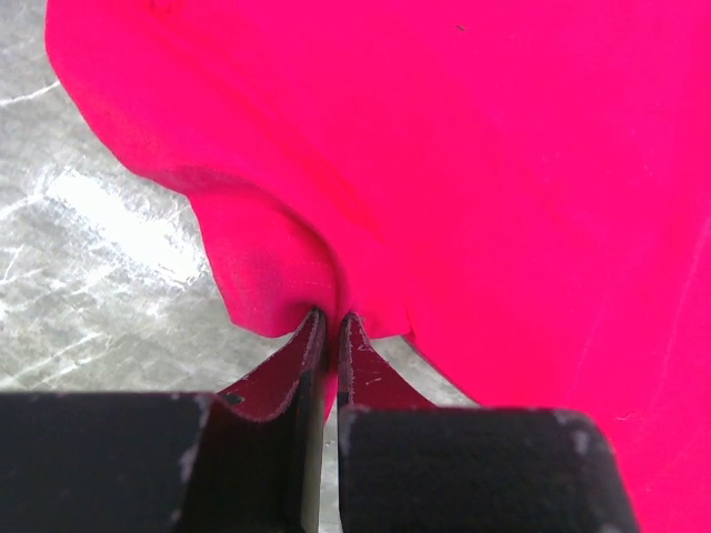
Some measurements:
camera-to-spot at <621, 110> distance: 239 millimetres
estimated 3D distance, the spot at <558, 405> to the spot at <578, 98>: 173 millimetres
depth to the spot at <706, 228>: 249 millimetres
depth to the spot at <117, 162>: 191 millimetres
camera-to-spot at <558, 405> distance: 250 millimetres
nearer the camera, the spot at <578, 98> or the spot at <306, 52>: the spot at <306, 52>
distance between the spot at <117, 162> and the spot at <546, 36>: 219 millimetres
